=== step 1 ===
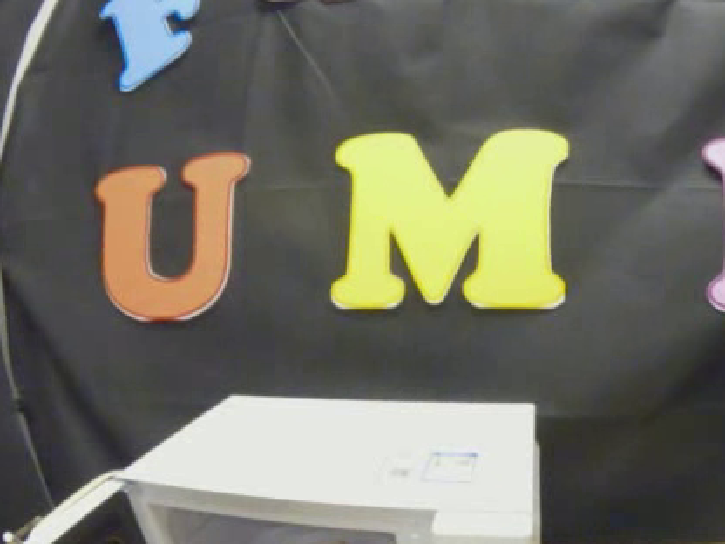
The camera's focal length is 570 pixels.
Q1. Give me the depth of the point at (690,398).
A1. 69.9 cm

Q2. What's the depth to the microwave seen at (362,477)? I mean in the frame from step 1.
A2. 49.0 cm

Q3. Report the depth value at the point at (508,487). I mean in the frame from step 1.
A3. 43.8 cm

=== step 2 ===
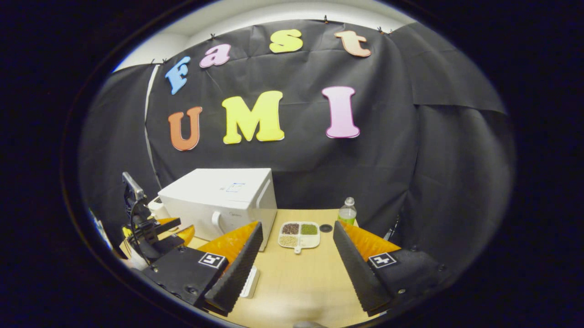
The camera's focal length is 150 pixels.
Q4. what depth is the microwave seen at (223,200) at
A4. 38.0 cm

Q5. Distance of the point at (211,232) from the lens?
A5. 41.8 cm

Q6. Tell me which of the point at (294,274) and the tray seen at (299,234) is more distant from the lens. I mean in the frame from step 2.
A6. the tray seen at (299,234)

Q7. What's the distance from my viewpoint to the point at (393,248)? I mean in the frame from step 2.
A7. 7.3 cm

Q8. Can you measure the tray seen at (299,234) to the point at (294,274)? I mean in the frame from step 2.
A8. 20.1 cm

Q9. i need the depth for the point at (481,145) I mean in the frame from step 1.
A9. 82.8 cm

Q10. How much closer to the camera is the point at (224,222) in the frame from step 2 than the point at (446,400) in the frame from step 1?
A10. 45.9 cm

